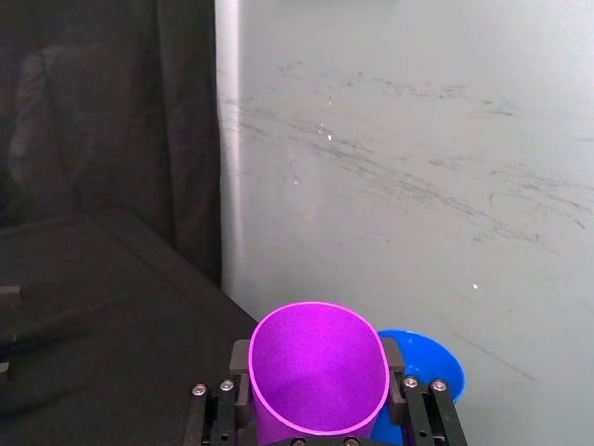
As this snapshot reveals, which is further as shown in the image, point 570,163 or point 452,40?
point 452,40

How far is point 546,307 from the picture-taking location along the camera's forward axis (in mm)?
503

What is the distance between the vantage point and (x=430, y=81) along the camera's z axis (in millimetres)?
554

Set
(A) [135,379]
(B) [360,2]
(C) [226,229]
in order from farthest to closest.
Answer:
1. (C) [226,229]
2. (B) [360,2]
3. (A) [135,379]

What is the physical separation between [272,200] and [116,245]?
362 mm

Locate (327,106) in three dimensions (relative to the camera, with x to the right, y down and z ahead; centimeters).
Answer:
(5.4, -20.8, 71.5)

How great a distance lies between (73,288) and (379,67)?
0.56 m

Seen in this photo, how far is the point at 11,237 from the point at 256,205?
19.73 inches

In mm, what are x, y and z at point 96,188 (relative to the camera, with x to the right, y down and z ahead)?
(-401, -69, 787)

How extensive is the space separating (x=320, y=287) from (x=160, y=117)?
18.77 inches

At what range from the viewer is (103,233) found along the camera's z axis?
2.346 ft

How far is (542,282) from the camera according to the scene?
0.50 meters

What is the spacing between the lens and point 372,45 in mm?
614

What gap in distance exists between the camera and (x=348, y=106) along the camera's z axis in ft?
2.22

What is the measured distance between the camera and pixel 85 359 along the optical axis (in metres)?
0.44

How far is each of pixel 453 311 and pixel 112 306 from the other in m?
0.49

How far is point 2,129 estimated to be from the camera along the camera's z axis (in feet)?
2.17

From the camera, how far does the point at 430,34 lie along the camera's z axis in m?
0.54

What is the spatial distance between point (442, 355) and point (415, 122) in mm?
416

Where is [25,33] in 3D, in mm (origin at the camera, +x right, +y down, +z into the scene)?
(-436, -306, 627)

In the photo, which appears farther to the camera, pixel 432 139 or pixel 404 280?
pixel 404 280

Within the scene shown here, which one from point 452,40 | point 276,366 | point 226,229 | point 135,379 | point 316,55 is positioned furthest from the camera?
point 226,229

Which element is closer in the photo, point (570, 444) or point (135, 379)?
point (135, 379)
